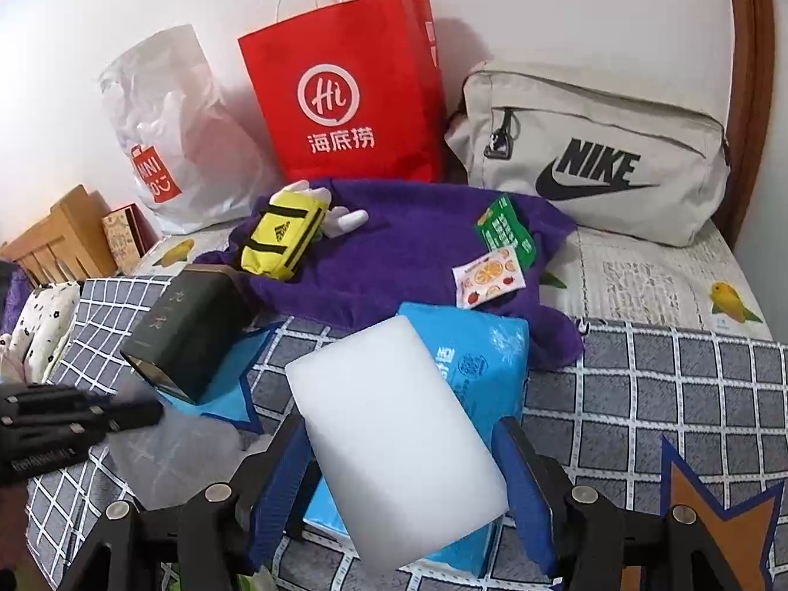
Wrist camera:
Input: Jaw opening for the white foam block at (411, 477)? Roughly is fine. Say it as you would aloud.
Output: Five centimetres.
Input: what is distance of the blue package at (480, 352) to the camera
Roughly is fine. Say it as you would aloud.
Output: Twenty centimetres.
Input: Estimate how far the white soft toy at (340, 219) lies from the dark green box at (179, 344) in the physical scene. Roughly is fine. Say it as you would aloud.
Output: Twenty-two centimetres.
